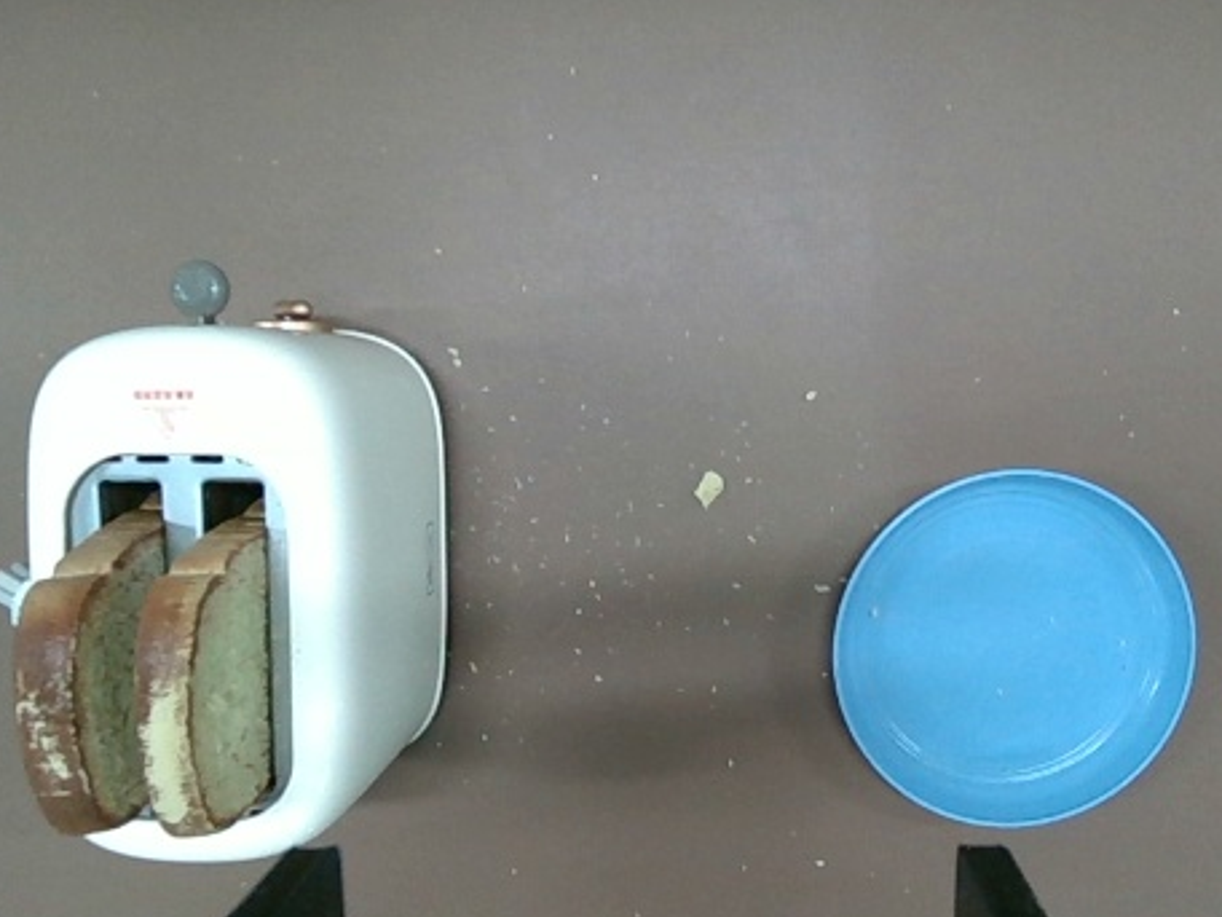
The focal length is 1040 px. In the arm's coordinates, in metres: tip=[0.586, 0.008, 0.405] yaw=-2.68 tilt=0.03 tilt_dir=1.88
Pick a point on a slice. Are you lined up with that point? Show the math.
Slice: pixel (76, 631)
Spot straight below the gripper: (704, 499)
Error right in the image ≈ -0.210 m
Error up in the image ≈ -0.009 m
Image right, in the arm's axes = (cos(yaw), sin(yaw)) = (cos(-2.68), sin(-2.68)) = (-0.895, -0.445)
Image up, in the arm's axes = (-sin(yaw), cos(yaw)) = (0.445, -0.895)
Move = error right · image right + error up · image up = -0.210 · (-0.895, -0.445) + (-0.009) · (0.445, -0.895) = (0.184, 0.102) m
Goal = tip + move = (0.586, 0.008) + (0.184, 0.102) = (0.770, 0.110) m
Length of the move = √(0.184² + 0.102²) = 0.210 m
Lined up (within 0.02 m)? 0.210 ≥ 0.02, so no
